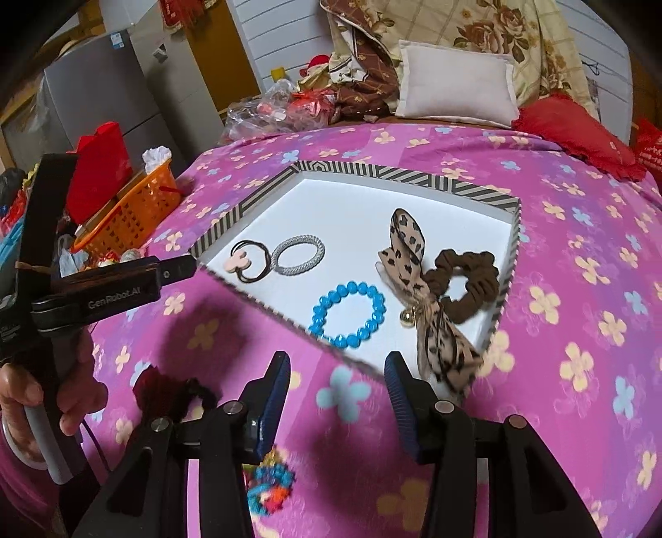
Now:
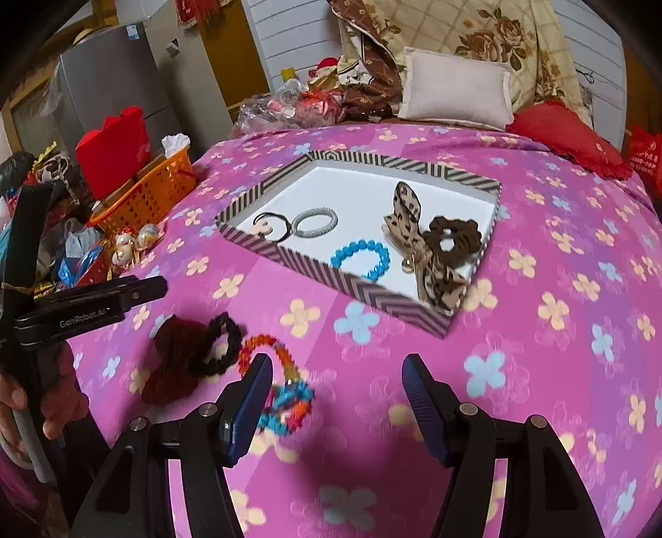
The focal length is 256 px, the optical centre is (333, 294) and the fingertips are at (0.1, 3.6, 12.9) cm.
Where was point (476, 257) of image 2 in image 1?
[492, 305]
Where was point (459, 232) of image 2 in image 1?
[471, 272]
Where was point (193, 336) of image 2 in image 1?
[166, 398]
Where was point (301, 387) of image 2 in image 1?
[279, 472]
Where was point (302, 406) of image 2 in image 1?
[281, 492]
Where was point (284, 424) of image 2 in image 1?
[264, 505]
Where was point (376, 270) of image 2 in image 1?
[368, 327]
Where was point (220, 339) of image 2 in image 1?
[194, 402]
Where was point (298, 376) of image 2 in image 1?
[275, 459]
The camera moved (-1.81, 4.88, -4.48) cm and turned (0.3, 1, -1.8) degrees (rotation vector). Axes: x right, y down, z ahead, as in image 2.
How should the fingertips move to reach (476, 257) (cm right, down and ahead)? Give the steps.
Match in image 1: (492, 305)
Lens distortion: too large to triangulate
Estimated depth ~ 22.5 cm
Right of the camera ~ 14.2 cm
Down from the camera ~ -3.6 cm
Offset = (right, down, depth) - fingertips = (14.2, -3.6, 22.5) - (0.1, 3.6, 12.9) = (14.1, -7.2, 9.6) cm
If I closed now, would that point be between the fingertips? no
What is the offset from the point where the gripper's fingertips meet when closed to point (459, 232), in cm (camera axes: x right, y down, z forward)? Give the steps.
Match in image 1: (471, 272)
Lens distortion: too large to triangulate
Estimated depth ~ 23.0 cm
Right of the camera ~ 12.6 cm
Down from the camera ~ -6.2 cm
Offset = (right, down, depth) - fingertips = (12.6, -6.2, 23.0) - (0.1, 3.6, 12.9) = (12.5, -9.8, 10.1) cm
If I closed now, would that point be between the fingertips? no
